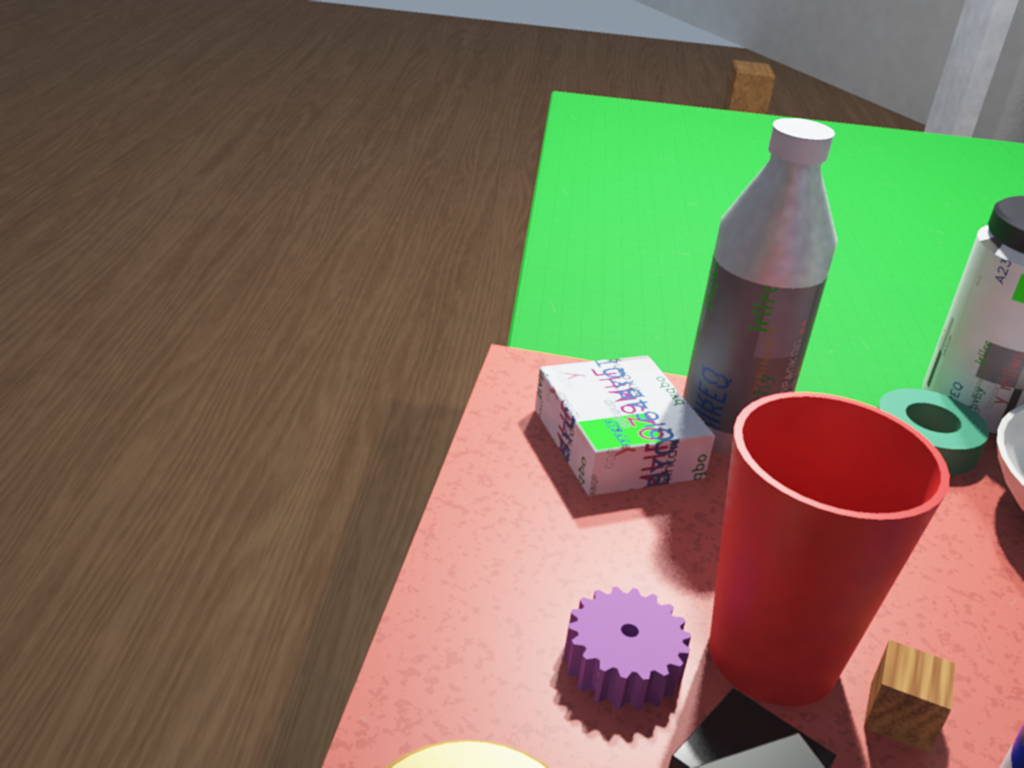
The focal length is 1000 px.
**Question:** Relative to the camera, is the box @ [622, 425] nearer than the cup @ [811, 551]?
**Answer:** No

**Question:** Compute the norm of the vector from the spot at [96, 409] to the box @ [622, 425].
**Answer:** 154.2 centimeters

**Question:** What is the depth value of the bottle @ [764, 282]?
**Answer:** 51.1 centimeters

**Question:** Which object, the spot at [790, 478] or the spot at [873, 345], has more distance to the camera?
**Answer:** The spot at [873, 345]

